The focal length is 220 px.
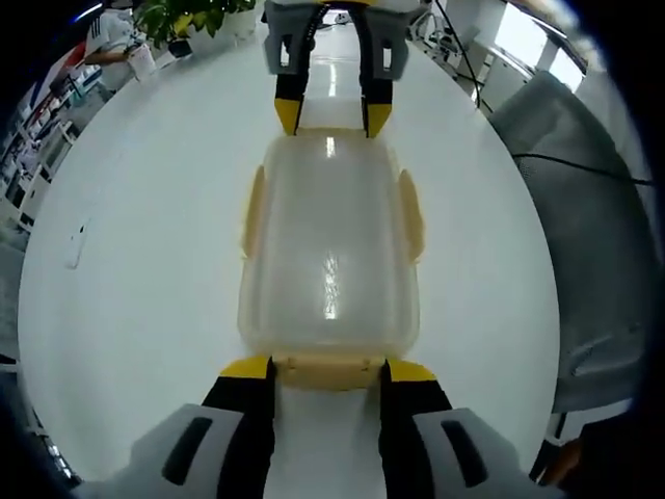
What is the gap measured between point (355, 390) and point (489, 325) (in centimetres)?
11.3

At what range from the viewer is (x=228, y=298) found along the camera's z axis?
0.444ft

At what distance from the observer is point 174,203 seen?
161 millimetres

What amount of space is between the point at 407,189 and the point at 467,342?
125mm

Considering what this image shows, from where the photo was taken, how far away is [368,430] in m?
0.109

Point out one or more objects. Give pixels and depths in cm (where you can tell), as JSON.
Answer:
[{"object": "clear plastic container", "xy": [330, 260]}, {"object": "white table", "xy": [145, 260], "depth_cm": 14.2}, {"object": "potted plant", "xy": [192, 16]}, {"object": "person", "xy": [109, 36]}, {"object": "grey chair", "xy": [582, 208]}]

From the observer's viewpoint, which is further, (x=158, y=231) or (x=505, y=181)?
(x=505, y=181)

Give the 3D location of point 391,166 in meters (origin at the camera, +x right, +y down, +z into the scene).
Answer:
(0.053, -0.077, 0.169)

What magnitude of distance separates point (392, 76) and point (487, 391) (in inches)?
9.68

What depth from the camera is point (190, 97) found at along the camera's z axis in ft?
0.770

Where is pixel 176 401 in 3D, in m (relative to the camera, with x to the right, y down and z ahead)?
(-0.114, 0.107, 0.107)

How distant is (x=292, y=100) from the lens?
0.441 feet

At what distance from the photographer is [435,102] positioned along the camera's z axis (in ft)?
0.742

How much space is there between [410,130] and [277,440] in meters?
0.299

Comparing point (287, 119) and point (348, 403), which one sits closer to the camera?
point (348, 403)

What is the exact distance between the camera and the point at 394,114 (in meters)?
0.205

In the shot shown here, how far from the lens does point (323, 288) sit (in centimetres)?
13.0

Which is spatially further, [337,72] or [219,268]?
[337,72]
